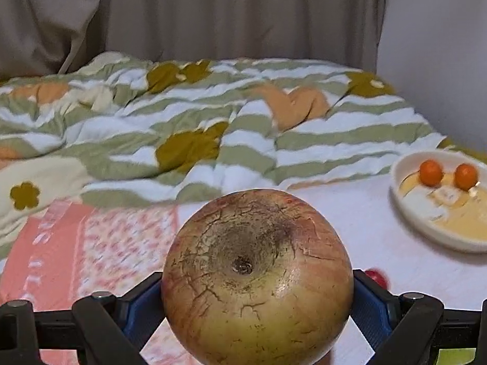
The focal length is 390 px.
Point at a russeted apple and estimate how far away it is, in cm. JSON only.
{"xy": [255, 285], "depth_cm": 11.4}
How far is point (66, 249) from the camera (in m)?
0.380
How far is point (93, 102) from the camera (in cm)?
104.1
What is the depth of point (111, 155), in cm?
84.0
